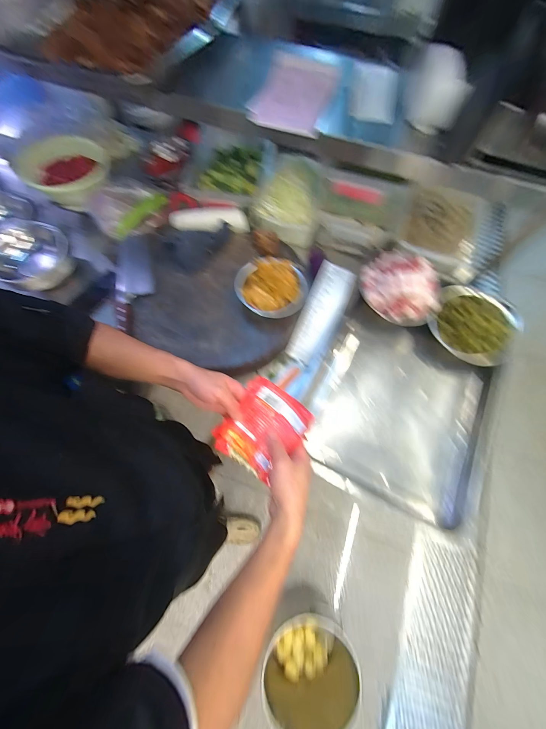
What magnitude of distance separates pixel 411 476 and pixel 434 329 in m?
0.358

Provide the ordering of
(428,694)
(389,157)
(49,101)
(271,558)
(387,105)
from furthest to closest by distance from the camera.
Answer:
(428,694) > (49,101) > (387,105) > (389,157) > (271,558)

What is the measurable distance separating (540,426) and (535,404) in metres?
0.120

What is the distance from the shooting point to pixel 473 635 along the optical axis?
114.0 centimetres

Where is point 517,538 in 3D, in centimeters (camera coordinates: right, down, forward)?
(129.5, 92.1, 138.6)

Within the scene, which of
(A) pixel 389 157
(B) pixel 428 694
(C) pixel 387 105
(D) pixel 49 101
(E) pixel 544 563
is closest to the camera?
(A) pixel 389 157

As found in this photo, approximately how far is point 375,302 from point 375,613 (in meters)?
1.491

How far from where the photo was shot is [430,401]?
0.632m

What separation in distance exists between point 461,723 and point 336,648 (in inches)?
21.00

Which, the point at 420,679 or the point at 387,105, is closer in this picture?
the point at 387,105

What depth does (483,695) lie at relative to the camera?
47.10 inches

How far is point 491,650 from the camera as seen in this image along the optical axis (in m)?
1.238

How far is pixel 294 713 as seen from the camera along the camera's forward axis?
96.5 cm

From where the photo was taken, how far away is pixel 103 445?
328 millimetres

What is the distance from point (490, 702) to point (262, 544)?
183.4cm

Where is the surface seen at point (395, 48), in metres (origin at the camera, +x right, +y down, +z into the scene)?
(0.844, -2.172, 1.800)

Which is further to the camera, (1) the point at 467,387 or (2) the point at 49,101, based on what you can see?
(2) the point at 49,101

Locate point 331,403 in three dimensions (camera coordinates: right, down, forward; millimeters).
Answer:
(137, 92, 615)

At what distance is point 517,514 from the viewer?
4.691 feet

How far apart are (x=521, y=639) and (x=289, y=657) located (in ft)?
3.512

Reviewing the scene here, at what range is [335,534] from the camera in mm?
1346

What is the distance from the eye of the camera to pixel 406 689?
3.617ft

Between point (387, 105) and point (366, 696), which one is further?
point (366, 696)
